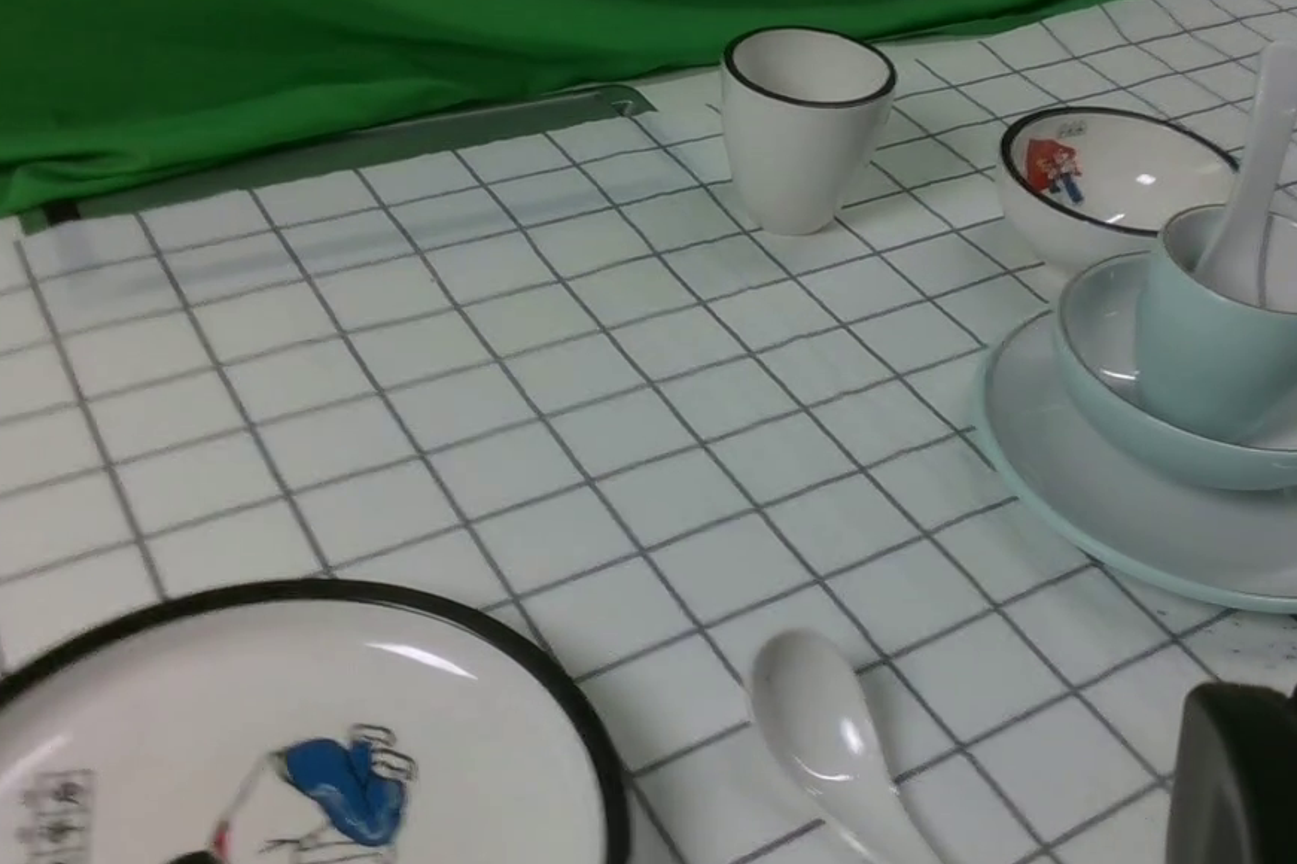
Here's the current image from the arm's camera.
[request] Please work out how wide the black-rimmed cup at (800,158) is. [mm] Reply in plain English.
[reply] The real width of the black-rimmed cup at (800,158) is roughly 68 mm.
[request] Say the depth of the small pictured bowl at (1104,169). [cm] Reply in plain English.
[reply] Looking through the camera, the small pictured bowl at (1104,169) is about 65.2 cm away.
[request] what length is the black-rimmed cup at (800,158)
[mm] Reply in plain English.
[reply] At full length, the black-rimmed cup at (800,158) measures close to 98 mm.
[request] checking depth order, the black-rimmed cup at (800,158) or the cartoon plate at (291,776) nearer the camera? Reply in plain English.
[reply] Of the black-rimmed cup at (800,158) and the cartoon plate at (291,776), the lower depth value goes to the cartoon plate.
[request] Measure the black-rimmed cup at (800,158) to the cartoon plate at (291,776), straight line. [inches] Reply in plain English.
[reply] The segment joining the black-rimmed cup at (800,158) and the cartoon plate at (291,776) has a length of 13.4 in.
